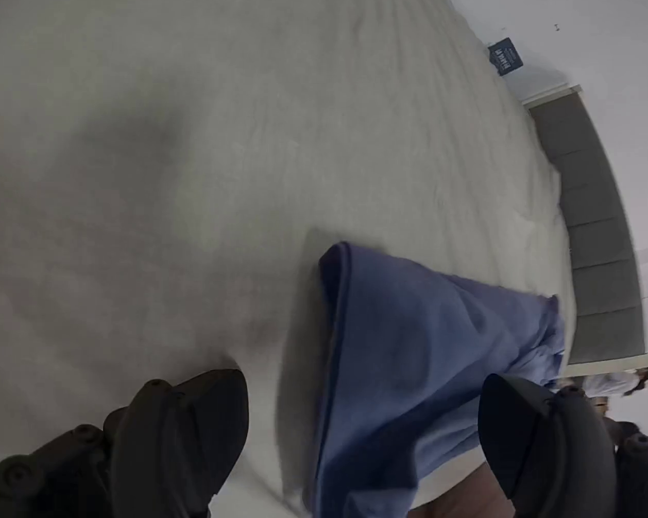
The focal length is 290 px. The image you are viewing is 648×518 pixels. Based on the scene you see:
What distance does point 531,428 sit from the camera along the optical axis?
0.183ft

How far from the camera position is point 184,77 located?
10.0 cm

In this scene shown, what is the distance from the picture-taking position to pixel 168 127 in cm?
9.6

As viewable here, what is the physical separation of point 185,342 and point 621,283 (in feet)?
3.657

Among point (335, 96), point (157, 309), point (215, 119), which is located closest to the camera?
point (157, 309)

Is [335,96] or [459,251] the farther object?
[459,251]

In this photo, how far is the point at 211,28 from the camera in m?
0.109

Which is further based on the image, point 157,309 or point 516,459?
point 157,309

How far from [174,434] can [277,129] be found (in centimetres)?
12.7

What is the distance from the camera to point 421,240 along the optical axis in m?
0.197

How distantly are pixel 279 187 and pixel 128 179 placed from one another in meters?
0.064

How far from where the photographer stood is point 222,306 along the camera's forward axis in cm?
10.3

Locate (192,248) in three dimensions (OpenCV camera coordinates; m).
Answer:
(-0.047, -0.003, 0.099)

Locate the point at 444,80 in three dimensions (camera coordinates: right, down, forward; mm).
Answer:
(145, -227, 300)

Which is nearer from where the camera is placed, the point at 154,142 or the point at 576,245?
the point at 154,142

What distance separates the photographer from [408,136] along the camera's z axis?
0.208 m

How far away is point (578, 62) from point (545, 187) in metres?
0.750

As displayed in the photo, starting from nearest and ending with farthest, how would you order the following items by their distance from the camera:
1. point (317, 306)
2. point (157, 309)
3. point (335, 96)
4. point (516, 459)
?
point (516, 459)
point (157, 309)
point (317, 306)
point (335, 96)

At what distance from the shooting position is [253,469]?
96 millimetres

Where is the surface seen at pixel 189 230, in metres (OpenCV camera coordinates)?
(-0.049, -0.010, 0.099)

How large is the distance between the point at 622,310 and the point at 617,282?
9.7 centimetres

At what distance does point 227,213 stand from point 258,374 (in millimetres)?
63

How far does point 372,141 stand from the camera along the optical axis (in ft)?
0.576
